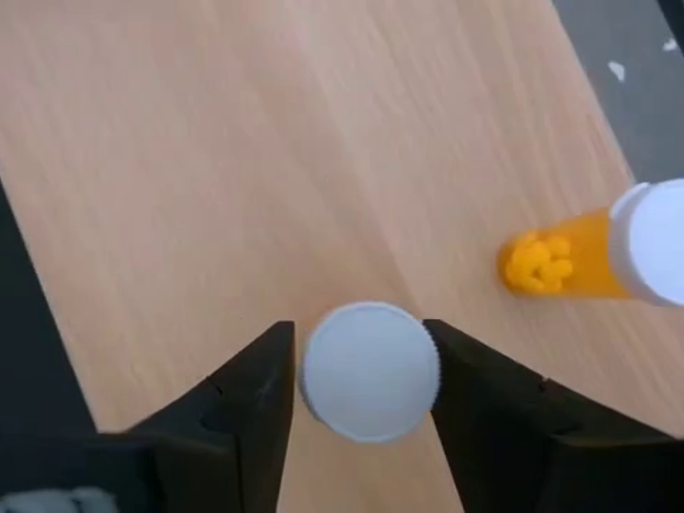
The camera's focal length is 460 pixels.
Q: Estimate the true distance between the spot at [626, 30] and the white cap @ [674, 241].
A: I'd say 155.3 centimeters.
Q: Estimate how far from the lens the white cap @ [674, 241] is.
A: It's roughly 9.9 centimeters from the lens.
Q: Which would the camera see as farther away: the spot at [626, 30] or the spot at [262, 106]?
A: I think the spot at [626, 30].
